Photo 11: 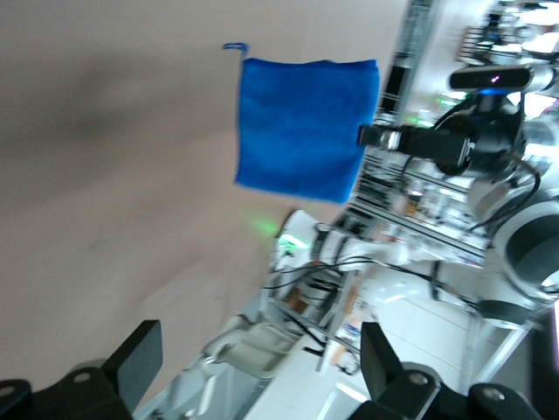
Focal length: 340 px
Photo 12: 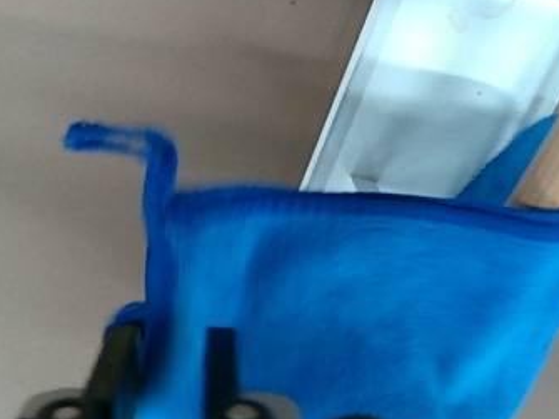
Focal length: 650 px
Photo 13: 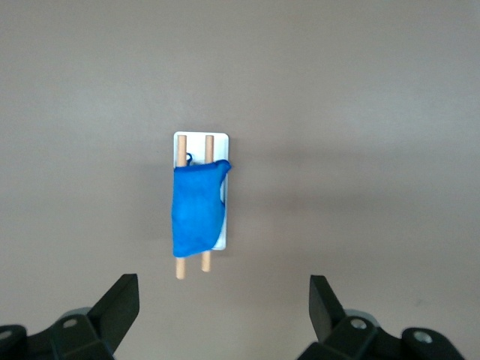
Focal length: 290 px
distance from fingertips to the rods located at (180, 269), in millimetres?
357
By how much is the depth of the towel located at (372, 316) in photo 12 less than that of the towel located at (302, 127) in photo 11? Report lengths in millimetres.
207
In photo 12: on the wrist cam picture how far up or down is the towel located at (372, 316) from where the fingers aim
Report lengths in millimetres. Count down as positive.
-14
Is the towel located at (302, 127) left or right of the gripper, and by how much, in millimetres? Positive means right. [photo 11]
32
